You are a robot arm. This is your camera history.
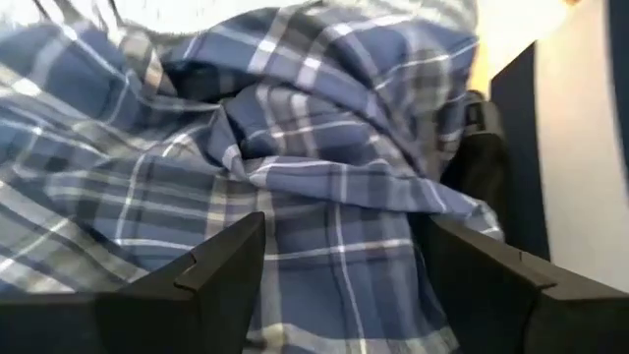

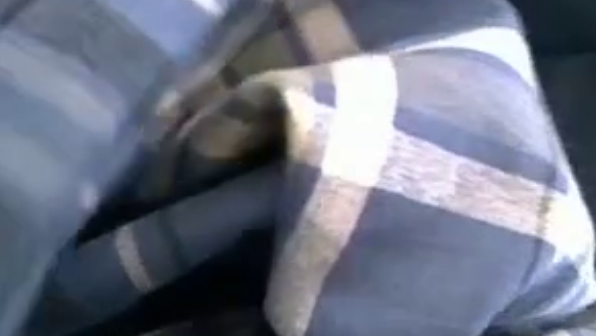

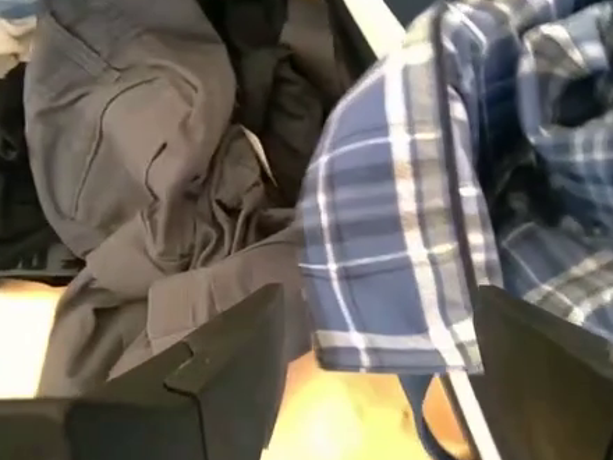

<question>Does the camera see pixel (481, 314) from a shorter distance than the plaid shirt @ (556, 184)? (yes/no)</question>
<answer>Yes.</answer>
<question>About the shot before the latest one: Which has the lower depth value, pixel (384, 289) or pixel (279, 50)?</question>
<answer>Pixel (384, 289).</answer>
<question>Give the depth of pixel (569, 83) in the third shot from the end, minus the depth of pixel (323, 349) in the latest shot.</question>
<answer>119 mm.</answer>
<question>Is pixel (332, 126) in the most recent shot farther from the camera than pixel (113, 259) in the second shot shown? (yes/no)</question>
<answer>Yes.</answer>
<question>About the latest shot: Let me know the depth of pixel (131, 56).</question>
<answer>284 mm.</answer>
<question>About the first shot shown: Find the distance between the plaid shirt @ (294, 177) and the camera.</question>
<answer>110 mm.</answer>
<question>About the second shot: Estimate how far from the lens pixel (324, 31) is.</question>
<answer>92 mm.</answer>
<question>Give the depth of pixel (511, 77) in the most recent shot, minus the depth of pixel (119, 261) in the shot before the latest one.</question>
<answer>77 mm.</answer>
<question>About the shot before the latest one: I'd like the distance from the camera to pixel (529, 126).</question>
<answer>78 mm.</answer>
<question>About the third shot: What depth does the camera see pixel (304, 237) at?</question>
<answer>152 mm.</answer>
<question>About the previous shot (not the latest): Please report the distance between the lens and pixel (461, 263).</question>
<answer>72 mm.</answer>
